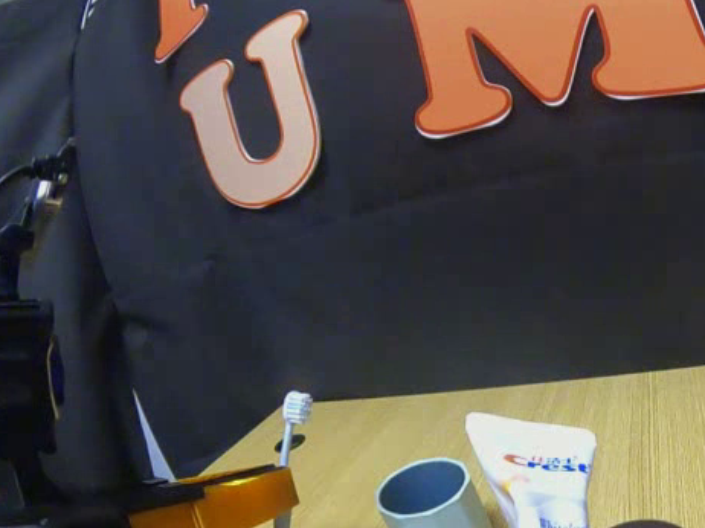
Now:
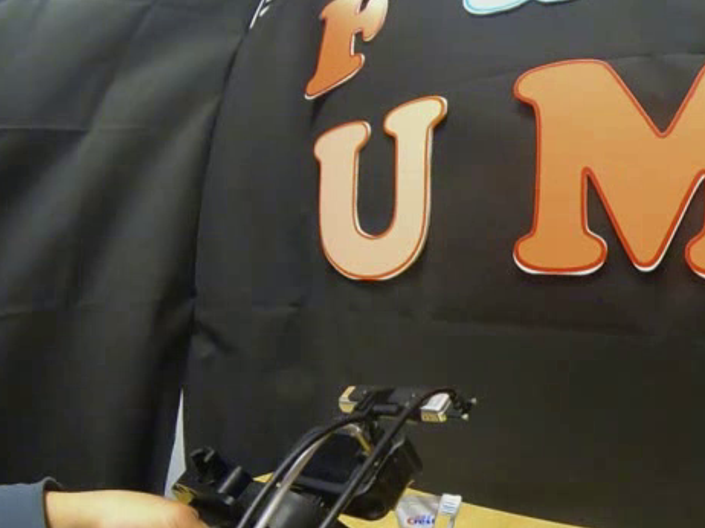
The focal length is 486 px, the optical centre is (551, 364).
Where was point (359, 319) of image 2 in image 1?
[278, 245]
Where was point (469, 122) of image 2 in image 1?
[334, 24]
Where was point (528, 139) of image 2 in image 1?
[401, 19]
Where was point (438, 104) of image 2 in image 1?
[297, 17]
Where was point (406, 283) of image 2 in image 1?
[314, 191]
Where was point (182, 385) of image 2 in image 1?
[131, 381]
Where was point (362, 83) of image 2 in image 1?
[211, 29]
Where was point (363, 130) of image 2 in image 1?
[225, 67]
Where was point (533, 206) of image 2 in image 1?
[423, 76]
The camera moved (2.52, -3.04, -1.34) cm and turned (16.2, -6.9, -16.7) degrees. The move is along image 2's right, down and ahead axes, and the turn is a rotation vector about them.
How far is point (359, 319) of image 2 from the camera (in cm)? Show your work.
In image 1: (278, 245)
Lens distortion: too large to triangulate
Depth ~ 70.9 cm
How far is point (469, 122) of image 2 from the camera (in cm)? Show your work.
In image 1: (334, 24)
Lens distortion: too large to triangulate
Depth ~ 57.2 cm
